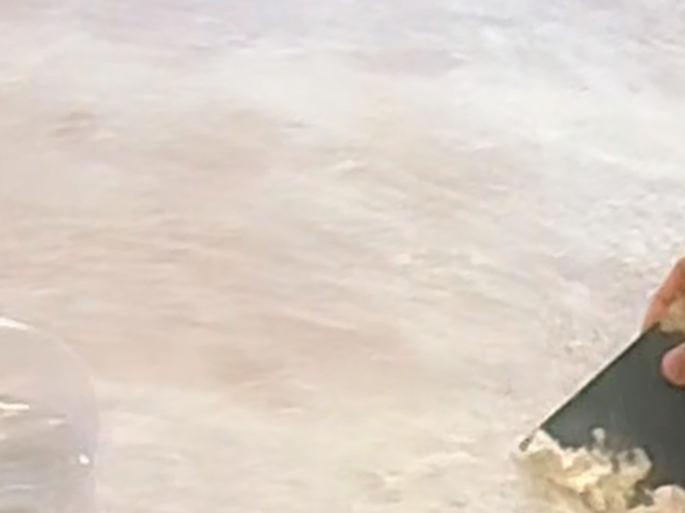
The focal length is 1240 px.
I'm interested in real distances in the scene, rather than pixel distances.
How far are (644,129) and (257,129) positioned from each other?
213 mm

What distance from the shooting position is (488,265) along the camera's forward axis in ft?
2.04

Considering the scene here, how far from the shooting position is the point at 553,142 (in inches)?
26.42

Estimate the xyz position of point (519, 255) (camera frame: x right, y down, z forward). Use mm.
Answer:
(90, 0, 625)

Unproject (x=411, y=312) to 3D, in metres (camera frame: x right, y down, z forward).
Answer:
(0.033, 0.027, 0.602)

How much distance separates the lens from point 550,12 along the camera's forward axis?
0.73m

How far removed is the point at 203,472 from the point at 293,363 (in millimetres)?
67

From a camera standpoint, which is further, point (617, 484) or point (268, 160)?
point (268, 160)

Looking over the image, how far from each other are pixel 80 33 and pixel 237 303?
0.718 ft

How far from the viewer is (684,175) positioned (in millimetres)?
657

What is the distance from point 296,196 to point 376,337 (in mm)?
101

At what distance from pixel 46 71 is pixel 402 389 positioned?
0.29 metres

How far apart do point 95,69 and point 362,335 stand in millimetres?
237

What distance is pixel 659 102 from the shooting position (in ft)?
2.26

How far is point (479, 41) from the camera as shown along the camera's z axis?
717 mm

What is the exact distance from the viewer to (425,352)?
587 millimetres

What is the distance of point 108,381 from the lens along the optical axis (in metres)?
0.57

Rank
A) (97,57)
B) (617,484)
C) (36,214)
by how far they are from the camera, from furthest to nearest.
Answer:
1. (97,57)
2. (36,214)
3. (617,484)

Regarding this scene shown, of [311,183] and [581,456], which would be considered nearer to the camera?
[581,456]

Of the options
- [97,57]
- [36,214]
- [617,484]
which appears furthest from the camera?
[97,57]

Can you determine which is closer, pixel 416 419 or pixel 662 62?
pixel 416 419

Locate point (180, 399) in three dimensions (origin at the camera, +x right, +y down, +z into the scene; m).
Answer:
(-0.073, 0.065, 0.569)

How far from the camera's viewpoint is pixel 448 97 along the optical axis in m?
0.69
